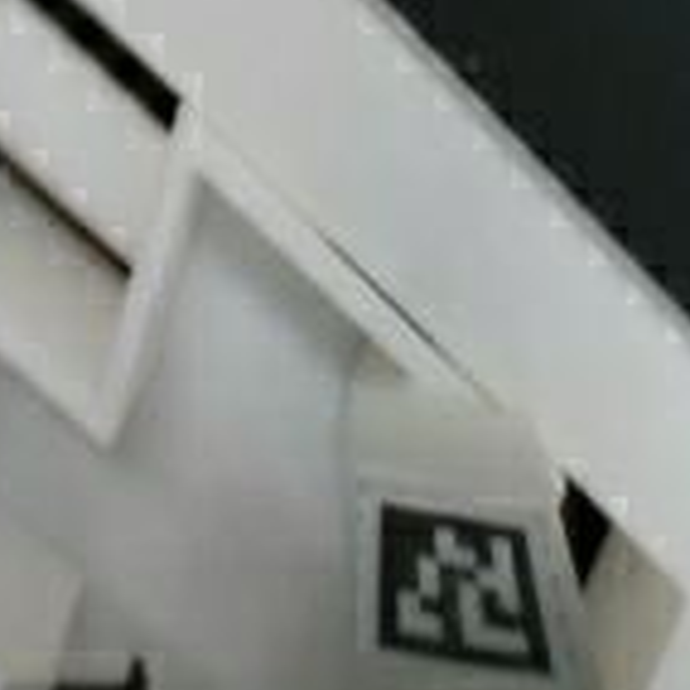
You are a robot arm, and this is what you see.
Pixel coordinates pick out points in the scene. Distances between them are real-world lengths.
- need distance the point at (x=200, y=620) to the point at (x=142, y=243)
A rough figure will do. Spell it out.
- Fifty-eight millimetres.
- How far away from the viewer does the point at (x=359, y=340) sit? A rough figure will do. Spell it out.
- One hundred forty-nine millimetres.
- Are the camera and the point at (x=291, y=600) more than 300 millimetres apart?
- No.
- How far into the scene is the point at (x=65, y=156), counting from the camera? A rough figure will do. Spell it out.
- One hundred twenty-eight millimetres.
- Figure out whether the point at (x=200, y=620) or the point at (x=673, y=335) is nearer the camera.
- The point at (x=673, y=335).
